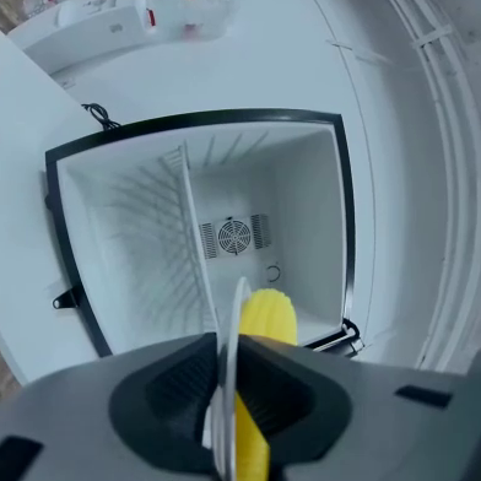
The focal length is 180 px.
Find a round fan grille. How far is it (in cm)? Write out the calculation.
Location: (236, 234)
Edge pixels: (234, 221), (234, 253)
Size in the image = 253 − 221 = 32 px
Real size ≈ 7.9 cm
Distance = focal length × real size ÷ size in the image = 180 × 7.9 ÷ 32 = 44.4 cm
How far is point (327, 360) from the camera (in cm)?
6.8
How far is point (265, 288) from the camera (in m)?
0.50
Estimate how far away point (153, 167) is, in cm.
31.3
